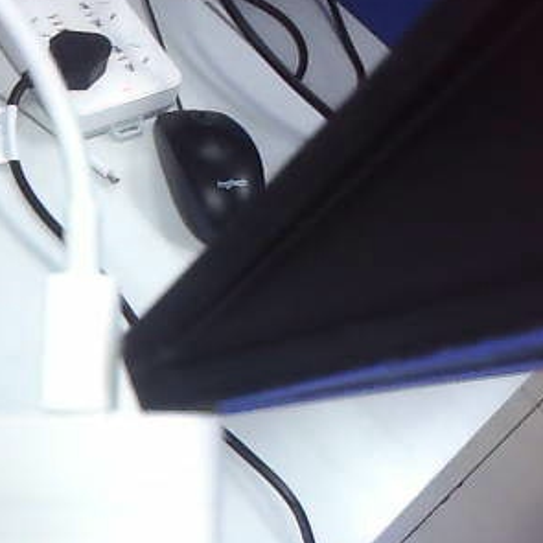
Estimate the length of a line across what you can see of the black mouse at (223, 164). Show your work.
Physical span ≈ 5.9 cm
Edges: (169, 184), (256, 153)
Span in pixels = sqrt((256 - 169)^2 + (184 - 153)^2) = 92 px
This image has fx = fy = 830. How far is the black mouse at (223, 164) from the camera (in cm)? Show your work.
Depth = focal length * physical span / span in pixels = 830 * 5.9 / 92 = 53.2 cm
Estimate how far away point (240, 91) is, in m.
0.605
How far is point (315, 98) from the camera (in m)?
0.580
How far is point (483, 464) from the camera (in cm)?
147.0
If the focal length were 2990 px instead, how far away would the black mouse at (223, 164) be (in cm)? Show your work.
Depth = focal length * physical span / span in pixels = 2990 * 5.9 / 92 = 191.8 cm
